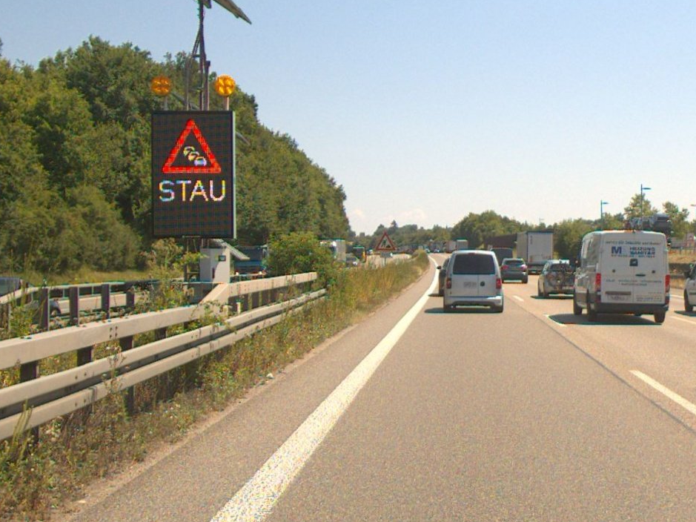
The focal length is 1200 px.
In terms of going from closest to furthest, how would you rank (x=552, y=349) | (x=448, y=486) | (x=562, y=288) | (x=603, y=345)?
(x=448, y=486)
(x=552, y=349)
(x=603, y=345)
(x=562, y=288)

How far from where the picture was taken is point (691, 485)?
8.23 m

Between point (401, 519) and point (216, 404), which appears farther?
point (216, 404)

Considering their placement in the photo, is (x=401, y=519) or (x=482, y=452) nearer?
(x=401, y=519)

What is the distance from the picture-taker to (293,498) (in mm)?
8048

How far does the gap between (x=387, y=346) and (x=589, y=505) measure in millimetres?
14422

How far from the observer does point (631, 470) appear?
890cm

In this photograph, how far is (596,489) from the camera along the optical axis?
830 centimetres

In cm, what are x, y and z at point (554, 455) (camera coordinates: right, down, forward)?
(167, 150, 958)

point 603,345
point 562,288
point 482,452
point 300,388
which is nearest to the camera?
point 482,452

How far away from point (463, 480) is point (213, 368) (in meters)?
6.17

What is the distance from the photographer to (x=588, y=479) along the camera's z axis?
340 inches

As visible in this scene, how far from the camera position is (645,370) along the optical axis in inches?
680

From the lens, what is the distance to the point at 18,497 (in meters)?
7.56

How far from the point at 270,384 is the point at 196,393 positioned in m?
1.63

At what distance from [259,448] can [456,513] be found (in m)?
3.08

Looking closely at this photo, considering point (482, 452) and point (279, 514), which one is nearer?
point (279, 514)

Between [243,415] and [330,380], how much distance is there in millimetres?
3736

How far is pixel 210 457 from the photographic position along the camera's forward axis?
9721 millimetres

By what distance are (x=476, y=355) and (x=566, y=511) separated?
12530mm

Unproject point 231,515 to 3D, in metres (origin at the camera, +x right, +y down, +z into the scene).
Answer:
(-0.71, 1.50, 7.54)

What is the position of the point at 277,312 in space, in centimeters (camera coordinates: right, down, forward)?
(-116, 82, 2031)

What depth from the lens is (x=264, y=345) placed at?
54.6 ft
